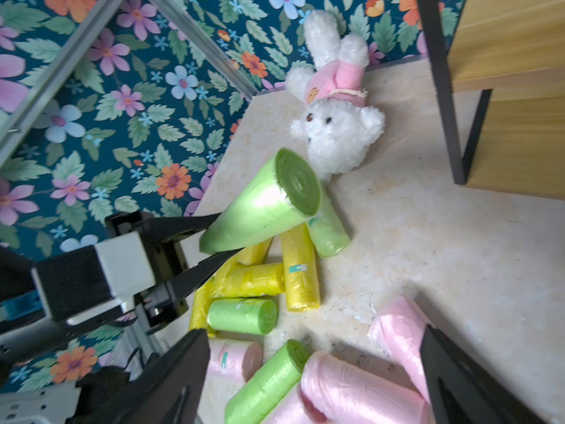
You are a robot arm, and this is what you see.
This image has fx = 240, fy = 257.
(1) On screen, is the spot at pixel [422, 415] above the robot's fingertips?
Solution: No.
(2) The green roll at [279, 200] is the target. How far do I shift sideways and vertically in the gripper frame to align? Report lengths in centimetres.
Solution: Shift 2.4 cm left and 2.3 cm up.
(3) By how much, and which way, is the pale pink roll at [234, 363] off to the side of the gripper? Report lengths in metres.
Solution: From here, 0.117 m left.
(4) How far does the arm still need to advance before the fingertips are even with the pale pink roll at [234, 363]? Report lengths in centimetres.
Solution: Estimated 15.8 cm.
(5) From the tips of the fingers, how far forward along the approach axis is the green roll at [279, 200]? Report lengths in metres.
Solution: The green roll at [279, 200] is 0.075 m ahead.
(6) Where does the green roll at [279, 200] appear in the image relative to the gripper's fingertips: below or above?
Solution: The green roll at [279, 200] appears above the gripper's fingertips in the image.
